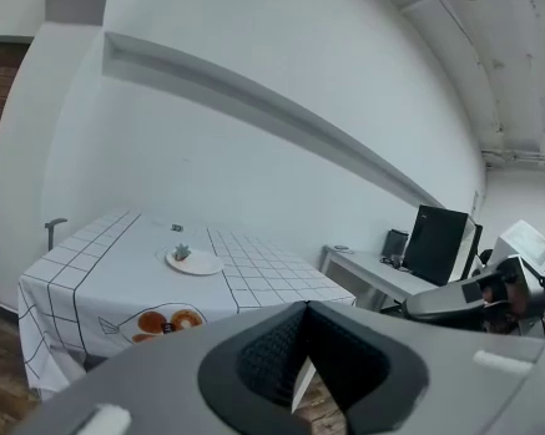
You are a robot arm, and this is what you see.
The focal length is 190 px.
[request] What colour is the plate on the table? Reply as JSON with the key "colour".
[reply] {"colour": "white"}
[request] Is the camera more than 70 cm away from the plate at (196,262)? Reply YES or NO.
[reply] NO
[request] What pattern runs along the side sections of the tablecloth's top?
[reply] A grid of dark lines
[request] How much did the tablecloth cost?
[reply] Can't tell from the photo
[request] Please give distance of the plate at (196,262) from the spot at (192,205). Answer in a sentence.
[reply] I get 27.8 cm.
